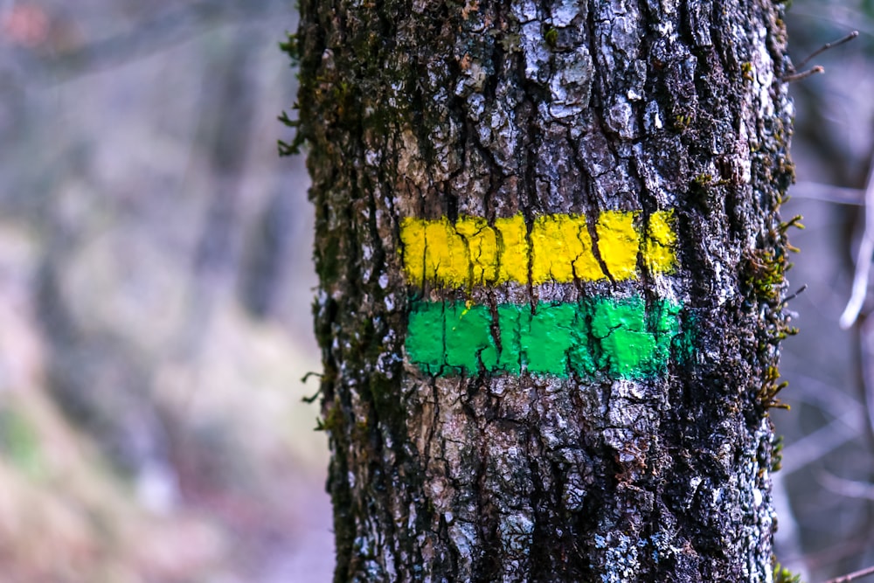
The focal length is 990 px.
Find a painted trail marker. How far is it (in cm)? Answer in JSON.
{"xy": [542, 323], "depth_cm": 38.7}
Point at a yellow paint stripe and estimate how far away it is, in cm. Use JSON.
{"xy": [534, 247], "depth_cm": 38.5}
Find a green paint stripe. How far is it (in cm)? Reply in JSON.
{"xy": [545, 338], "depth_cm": 38.7}
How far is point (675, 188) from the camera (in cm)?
38.4
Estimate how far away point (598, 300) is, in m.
0.383
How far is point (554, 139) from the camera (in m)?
0.380
